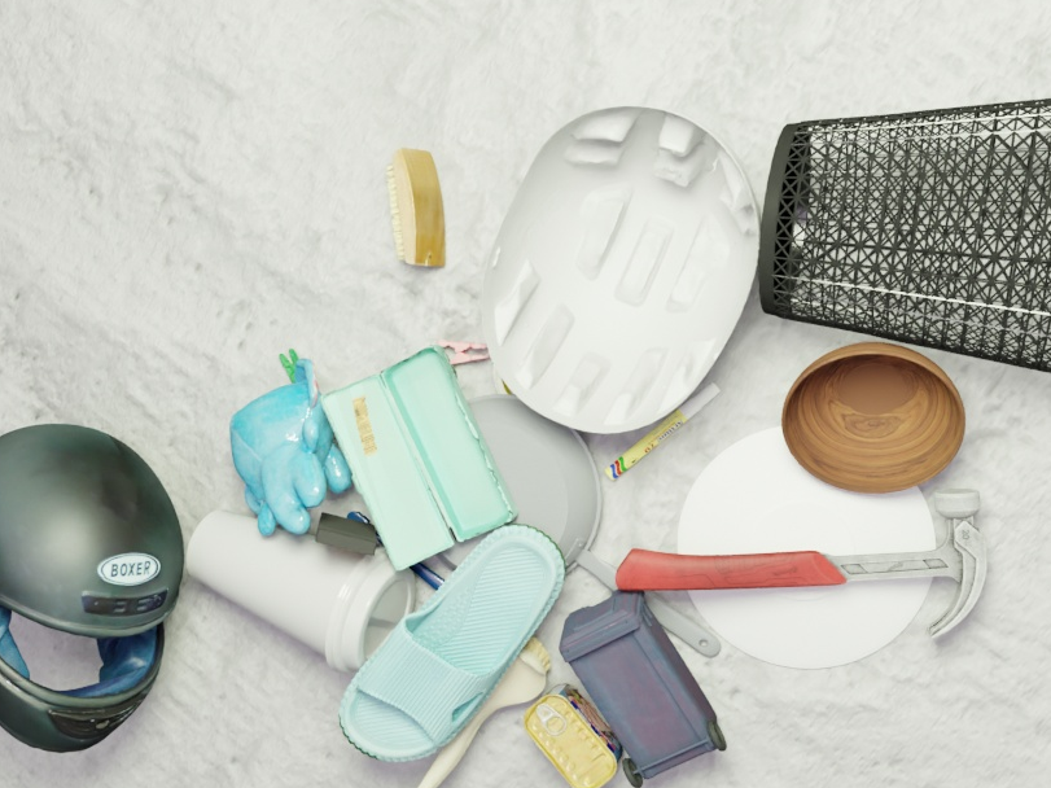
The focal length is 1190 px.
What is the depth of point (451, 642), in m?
1.084
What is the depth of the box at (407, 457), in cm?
114.9
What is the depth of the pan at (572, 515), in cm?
115.9
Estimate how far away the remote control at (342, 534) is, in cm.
116.0
